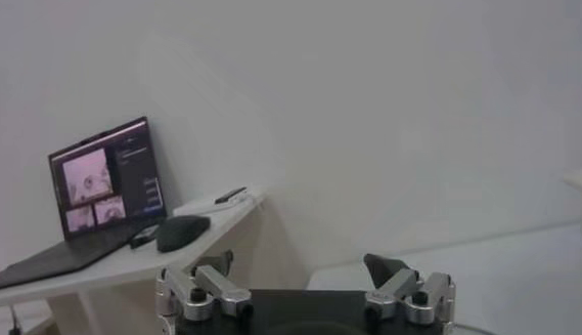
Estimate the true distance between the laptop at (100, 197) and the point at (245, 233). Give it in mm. 405 millimeters
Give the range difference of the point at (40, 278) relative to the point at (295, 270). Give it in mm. -193 millimeters
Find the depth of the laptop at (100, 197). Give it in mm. 869 millimeters
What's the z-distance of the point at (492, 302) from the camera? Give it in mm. 476 millimeters
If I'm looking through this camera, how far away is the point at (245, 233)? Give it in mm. 796 millimeters
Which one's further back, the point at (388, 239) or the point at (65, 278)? the point at (388, 239)
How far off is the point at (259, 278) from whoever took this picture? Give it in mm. 807 millimeters
